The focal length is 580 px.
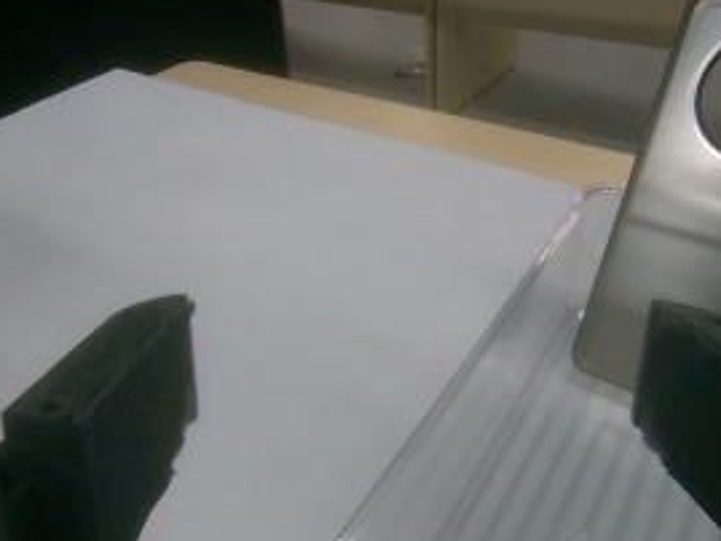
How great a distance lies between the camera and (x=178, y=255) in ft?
1.207

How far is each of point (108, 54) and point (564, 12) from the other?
116.3 cm

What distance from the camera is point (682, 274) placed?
24.1 centimetres

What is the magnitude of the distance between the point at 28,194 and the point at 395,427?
35.1 centimetres

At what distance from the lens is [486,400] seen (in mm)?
262

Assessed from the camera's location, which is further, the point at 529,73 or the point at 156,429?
the point at 529,73

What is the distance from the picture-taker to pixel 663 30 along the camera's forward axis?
1483 millimetres

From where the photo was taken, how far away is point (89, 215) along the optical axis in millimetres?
412

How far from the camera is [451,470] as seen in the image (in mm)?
237

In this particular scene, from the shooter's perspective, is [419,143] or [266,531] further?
[419,143]

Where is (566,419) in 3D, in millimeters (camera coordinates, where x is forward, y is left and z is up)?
(252, -90, -65)

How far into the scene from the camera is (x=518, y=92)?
2.130 metres

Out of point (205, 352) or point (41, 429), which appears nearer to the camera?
point (41, 429)

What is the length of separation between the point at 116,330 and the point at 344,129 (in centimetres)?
42.8

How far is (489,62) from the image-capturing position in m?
2.102

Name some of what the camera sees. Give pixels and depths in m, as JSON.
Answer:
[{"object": "tray", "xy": [518, 499], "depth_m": 0.225}]

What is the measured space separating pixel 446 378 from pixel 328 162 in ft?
0.754

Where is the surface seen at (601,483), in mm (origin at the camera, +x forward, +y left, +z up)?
(228, -96, -85)
